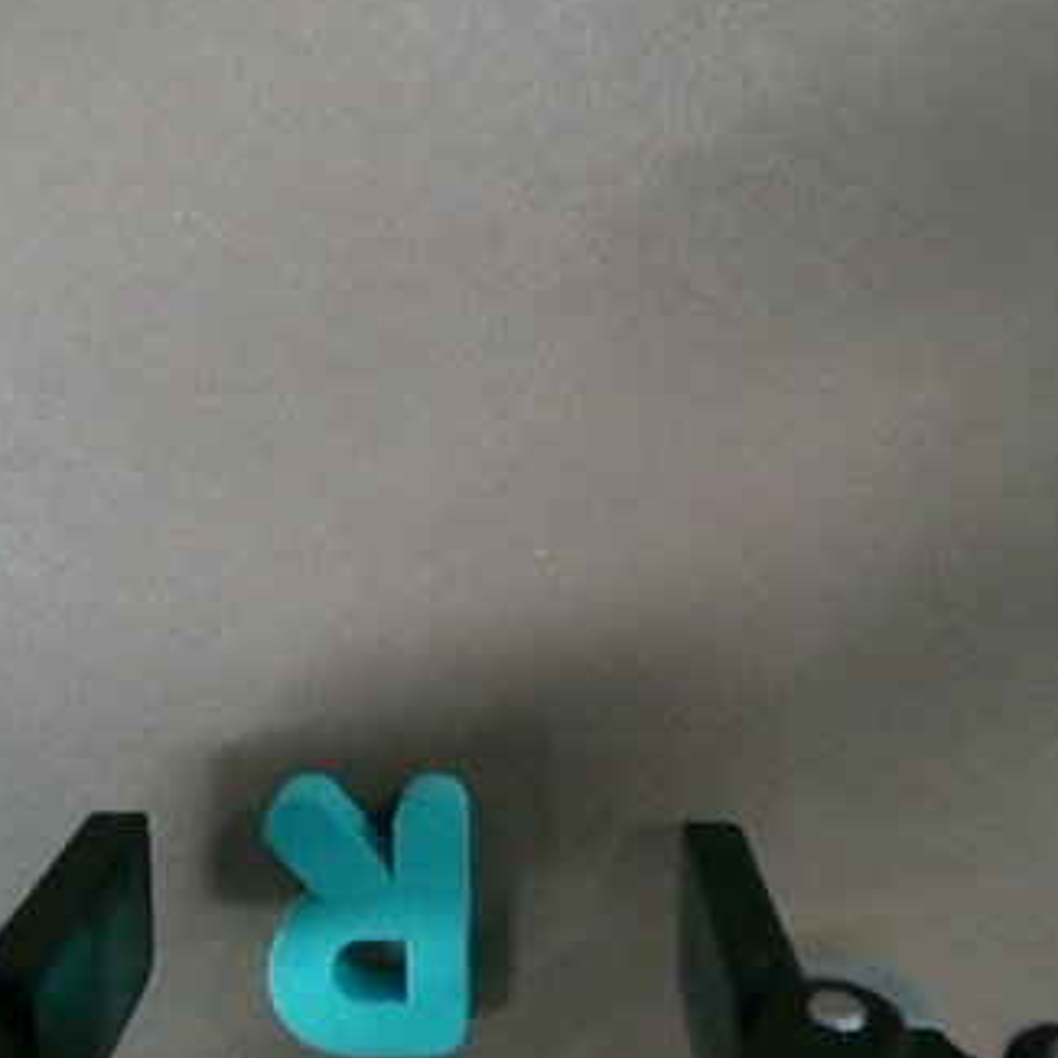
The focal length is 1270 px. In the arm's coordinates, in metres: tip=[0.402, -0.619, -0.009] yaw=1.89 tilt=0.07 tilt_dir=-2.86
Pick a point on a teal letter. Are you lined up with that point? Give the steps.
Teal letter: at (405, 900)
Spot straight below the gripper: (412, 910)
Offset right in the image ≈ -0.001 m
Offset up in the image ≈ 0.004 m
Image right, in the arm's axes = (cos(yaw), sin(yaw)) = (cos(1.89), sin(1.89)) = (-0.314, 0.949)
Image up, in the arm's axes = (-sin(yaw), cos(yaw)) = (-0.949, -0.314)
Move = offset right · image right + offset up · image up = -0.001 · (-0.314, 0.949) + 0.004 · (-0.949, -0.314) = (-0.003, -0.002) m
New position = tip + move = (0.402, -0.619) + (-0.003, -0.002) = (0.399, -0.621) m
Length of the move = √((-0.003)² + (-0.002)²) = 0.004 m
Lined up (within 0.02 m)? 0.004 < 0.02, so yes
